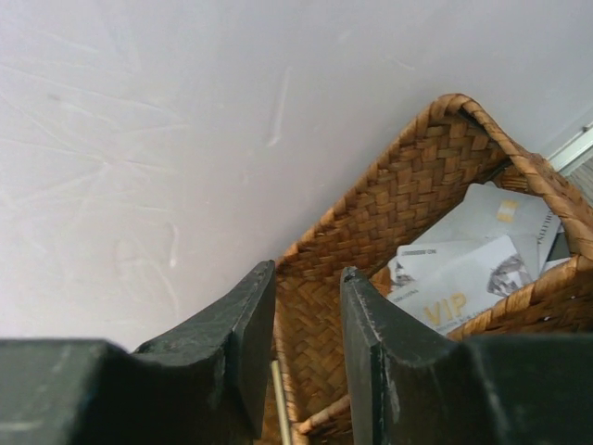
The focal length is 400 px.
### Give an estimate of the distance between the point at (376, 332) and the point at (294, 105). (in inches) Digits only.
5.1

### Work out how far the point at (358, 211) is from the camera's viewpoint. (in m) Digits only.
0.218

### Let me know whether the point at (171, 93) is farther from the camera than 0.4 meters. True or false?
false

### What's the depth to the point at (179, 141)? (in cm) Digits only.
18.7

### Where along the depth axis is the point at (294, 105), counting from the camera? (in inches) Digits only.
7.3

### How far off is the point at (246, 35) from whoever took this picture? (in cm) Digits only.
15.9

